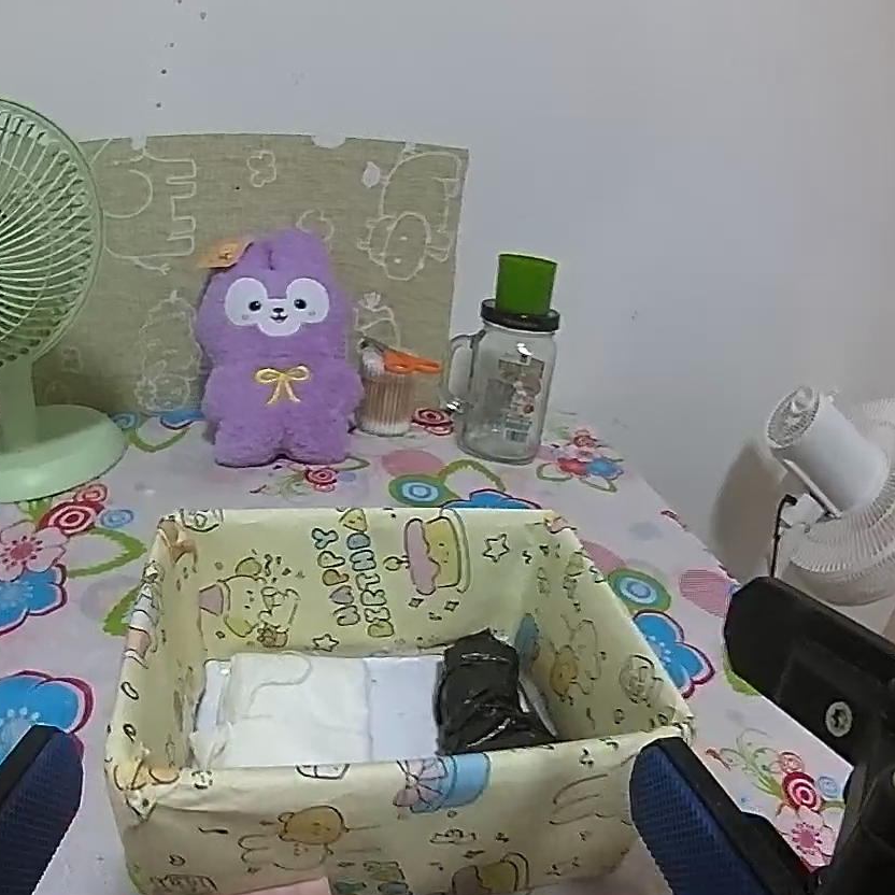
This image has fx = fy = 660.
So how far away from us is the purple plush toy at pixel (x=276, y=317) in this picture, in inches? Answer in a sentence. From the viewpoint of this photo, the purple plush toy at pixel (x=276, y=317) is 21.2 inches away.
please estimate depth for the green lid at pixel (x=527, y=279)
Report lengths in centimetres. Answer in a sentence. The range from the camera to the green lid at pixel (x=527, y=279) is 51.6 centimetres.
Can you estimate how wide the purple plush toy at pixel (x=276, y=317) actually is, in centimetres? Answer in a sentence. The purple plush toy at pixel (x=276, y=317) has a width of 11.8 centimetres.
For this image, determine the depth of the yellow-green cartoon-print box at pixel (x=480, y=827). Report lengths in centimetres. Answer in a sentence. The camera is separated from the yellow-green cartoon-print box at pixel (x=480, y=827) by 20.1 centimetres.
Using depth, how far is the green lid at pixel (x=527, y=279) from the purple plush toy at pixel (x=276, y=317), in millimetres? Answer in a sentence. The actual distance between the green lid at pixel (x=527, y=279) and the purple plush toy at pixel (x=276, y=317) is close to 216 millimetres.
